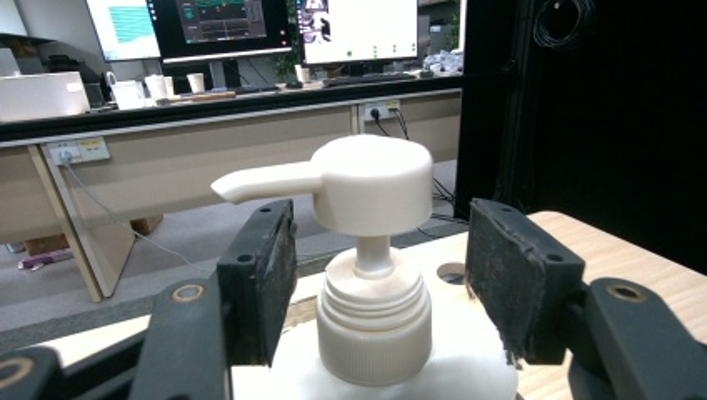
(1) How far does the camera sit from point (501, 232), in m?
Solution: 0.09
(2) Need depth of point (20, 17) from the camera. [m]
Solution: 3.89
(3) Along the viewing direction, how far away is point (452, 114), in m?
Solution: 1.84
